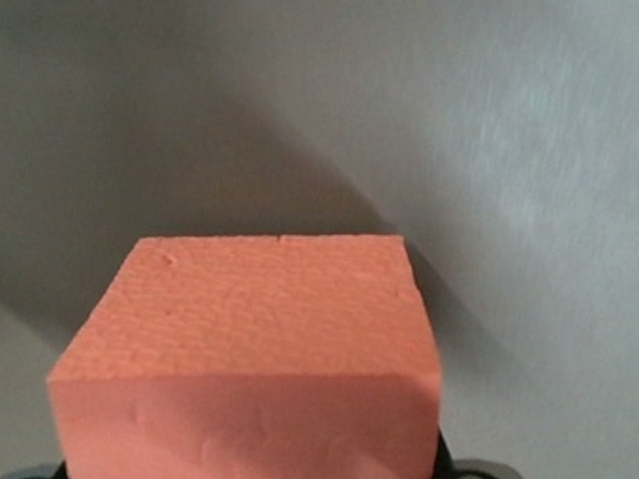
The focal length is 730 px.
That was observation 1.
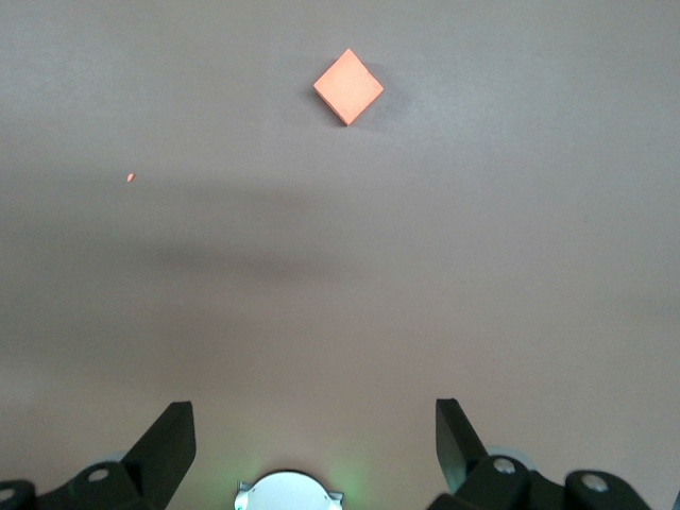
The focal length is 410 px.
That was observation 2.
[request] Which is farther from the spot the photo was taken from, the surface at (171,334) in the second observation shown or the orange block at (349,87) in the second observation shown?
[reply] the surface at (171,334) in the second observation shown
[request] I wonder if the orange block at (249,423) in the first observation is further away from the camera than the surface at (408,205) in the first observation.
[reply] No
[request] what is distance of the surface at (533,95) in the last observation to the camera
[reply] Approximately 0.547 m.
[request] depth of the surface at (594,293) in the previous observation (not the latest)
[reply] Maybe 0.176 m.
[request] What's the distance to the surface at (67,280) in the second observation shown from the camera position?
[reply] It's 0.626 m away.
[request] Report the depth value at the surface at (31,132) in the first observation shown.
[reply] 0.172 m.
